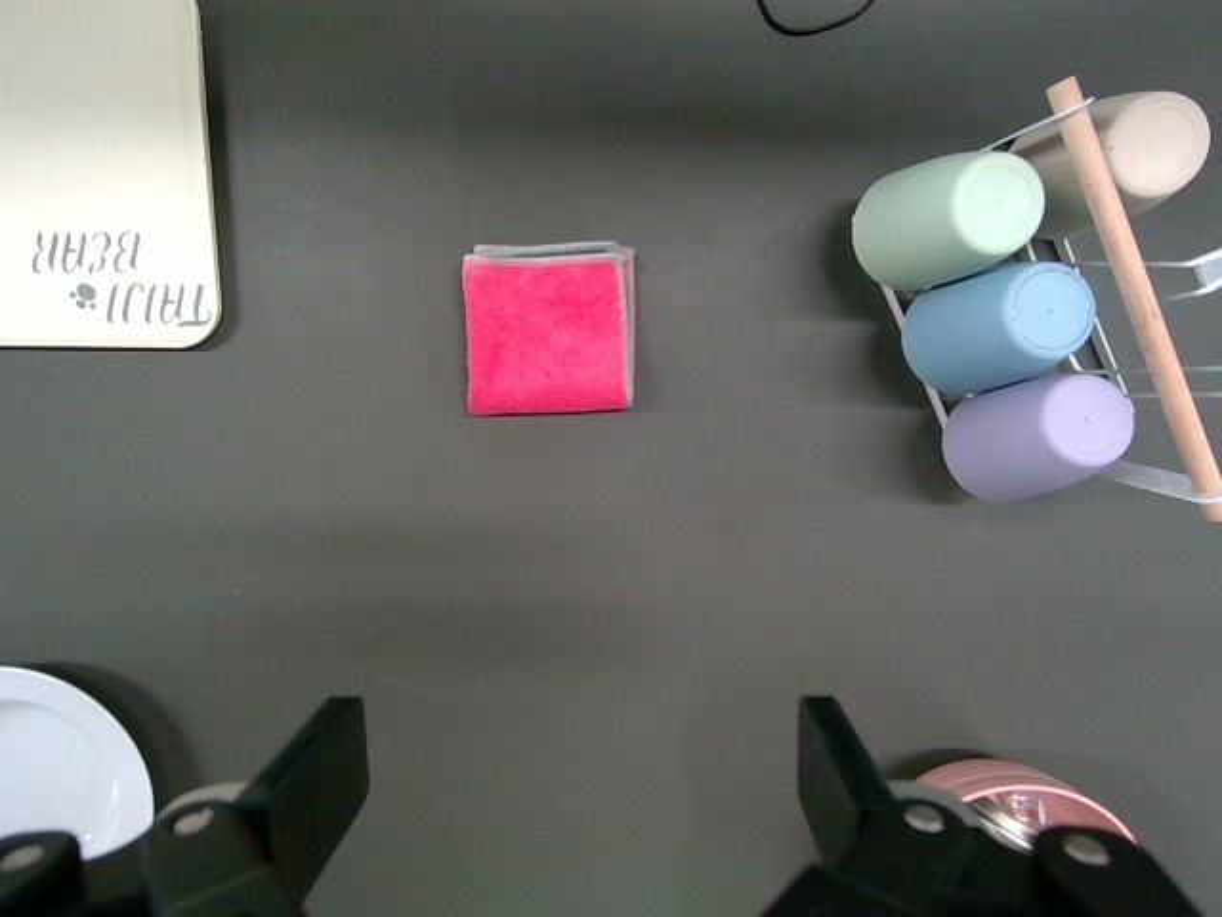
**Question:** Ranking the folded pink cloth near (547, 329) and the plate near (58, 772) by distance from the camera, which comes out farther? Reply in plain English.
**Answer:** Between the folded pink cloth near (547, 329) and the plate near (58, 772), the more distant from the lens is the plate.

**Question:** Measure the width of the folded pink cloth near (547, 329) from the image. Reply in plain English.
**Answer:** Measured across, the folded pink cloth near (547, 329) comes to 12.0 cm.

